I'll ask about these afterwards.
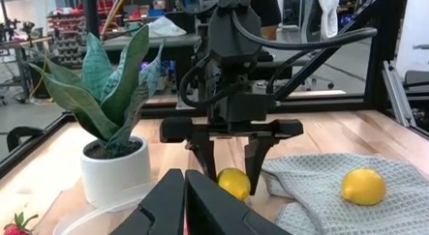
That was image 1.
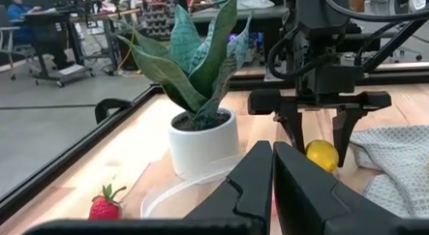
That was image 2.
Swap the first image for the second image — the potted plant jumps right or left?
Right
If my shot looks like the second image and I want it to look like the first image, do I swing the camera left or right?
Right
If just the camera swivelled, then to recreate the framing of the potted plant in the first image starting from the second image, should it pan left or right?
Right
